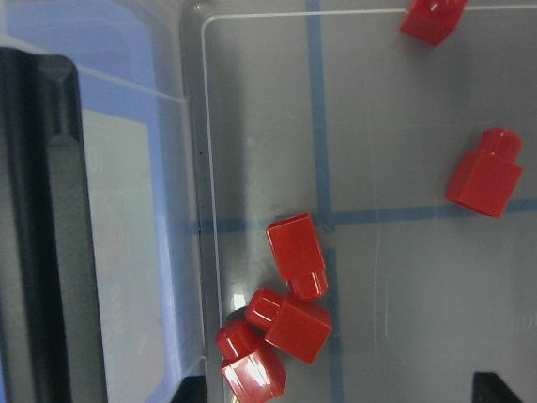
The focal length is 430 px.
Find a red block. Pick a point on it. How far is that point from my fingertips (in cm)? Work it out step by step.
Where the fingertips would meet: pixel (336, 383), depth ≈ 16.0 cm
Red block: pixel (483, 185), depth ≈ 30.1 cm
Forward = object depth − fingertip depth = 30.1 − 16.0 = 14.1 cm
Right of the fingertips ≈ 11.2 cm
Down from the fingertips ≈ -8.6 cm
Straight-line distance = √(forward² + right² + down²) = √(14.1² + 11.2² + (-8.6)²) = 20.0 cm
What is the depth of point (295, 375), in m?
0.346
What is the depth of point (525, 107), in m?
0.321
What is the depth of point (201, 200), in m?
0.334
